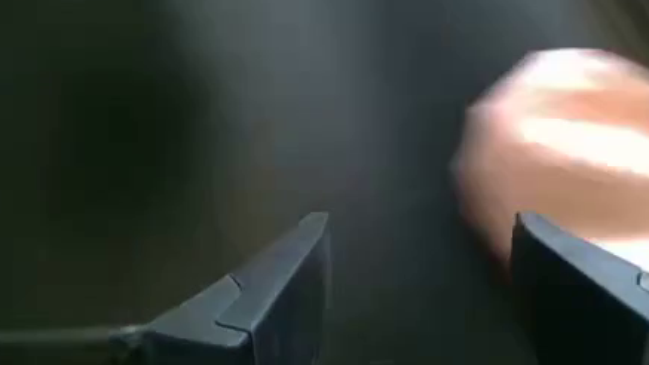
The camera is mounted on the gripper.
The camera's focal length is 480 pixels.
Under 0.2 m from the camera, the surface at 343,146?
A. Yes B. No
B
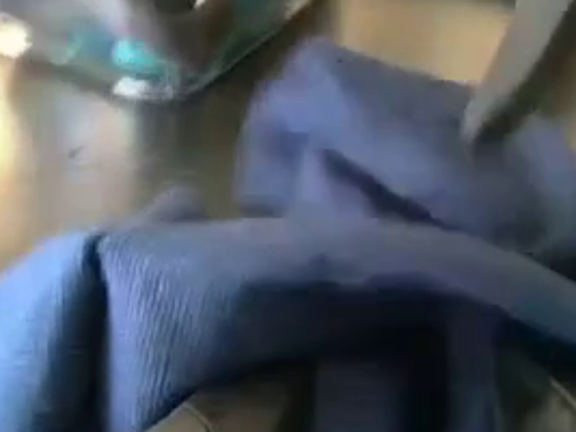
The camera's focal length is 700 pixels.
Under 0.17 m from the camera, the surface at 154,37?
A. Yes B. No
B
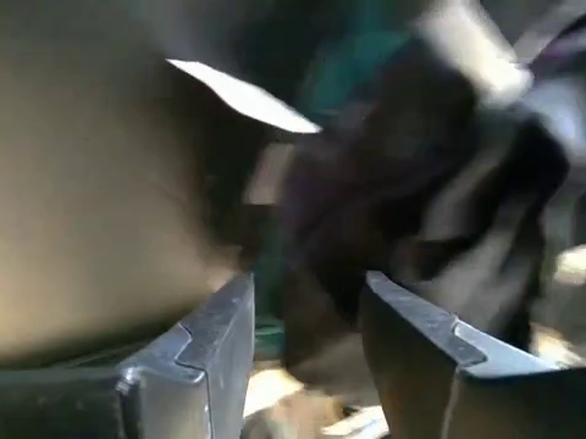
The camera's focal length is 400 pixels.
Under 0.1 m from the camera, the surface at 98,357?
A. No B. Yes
A
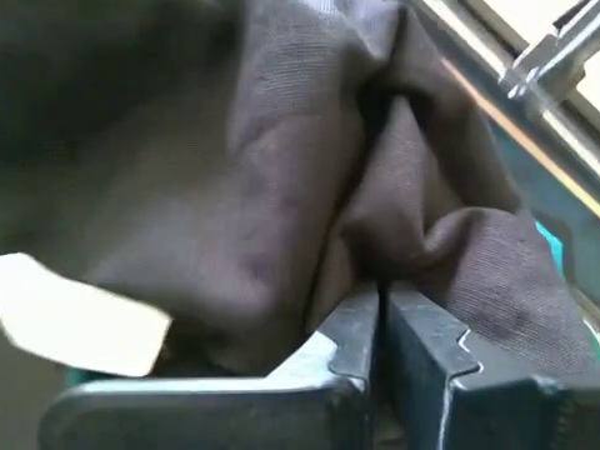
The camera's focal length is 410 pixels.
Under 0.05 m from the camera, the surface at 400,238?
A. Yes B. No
B
